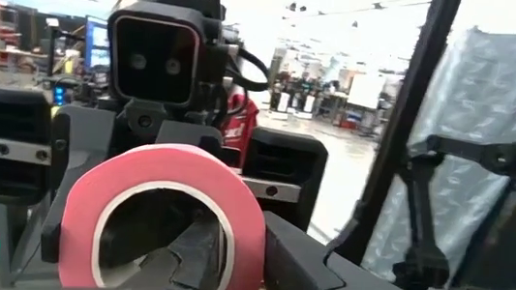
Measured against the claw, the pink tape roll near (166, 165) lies left.
